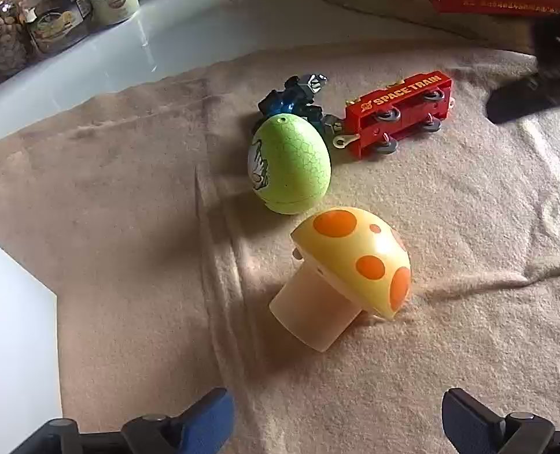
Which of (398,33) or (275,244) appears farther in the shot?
(398,33)

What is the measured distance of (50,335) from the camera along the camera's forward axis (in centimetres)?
23.8

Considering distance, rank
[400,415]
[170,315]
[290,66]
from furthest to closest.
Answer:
[290,66], [170,315], [400,415]

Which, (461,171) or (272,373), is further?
(461,171)

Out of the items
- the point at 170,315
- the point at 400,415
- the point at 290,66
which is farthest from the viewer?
the point at 290,66

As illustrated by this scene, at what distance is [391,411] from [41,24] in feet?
1.81

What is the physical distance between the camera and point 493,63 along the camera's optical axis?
1.109ft

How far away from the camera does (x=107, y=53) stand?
440 mm

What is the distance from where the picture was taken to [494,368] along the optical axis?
0.669ft

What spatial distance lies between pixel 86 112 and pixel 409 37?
0.32m

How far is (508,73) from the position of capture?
32.5cm

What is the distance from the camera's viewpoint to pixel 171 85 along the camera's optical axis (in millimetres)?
375

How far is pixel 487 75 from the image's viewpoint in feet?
1.08

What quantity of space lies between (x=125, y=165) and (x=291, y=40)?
0.659 feet

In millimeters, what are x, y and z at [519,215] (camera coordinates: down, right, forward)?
(-12, 158, 256)

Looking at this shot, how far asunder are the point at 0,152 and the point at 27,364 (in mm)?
274

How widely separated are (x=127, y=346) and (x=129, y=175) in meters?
0.14

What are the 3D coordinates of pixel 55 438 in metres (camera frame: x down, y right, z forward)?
(0.047, -0.055, 0.082)

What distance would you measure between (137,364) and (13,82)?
447 millimetres

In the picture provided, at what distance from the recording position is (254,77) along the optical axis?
0.36 m

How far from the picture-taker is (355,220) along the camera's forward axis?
196 mm

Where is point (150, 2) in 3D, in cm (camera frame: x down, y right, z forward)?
(-30.7, -18.0, 50.3)

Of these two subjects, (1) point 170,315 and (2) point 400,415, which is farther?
(1) point 170,315
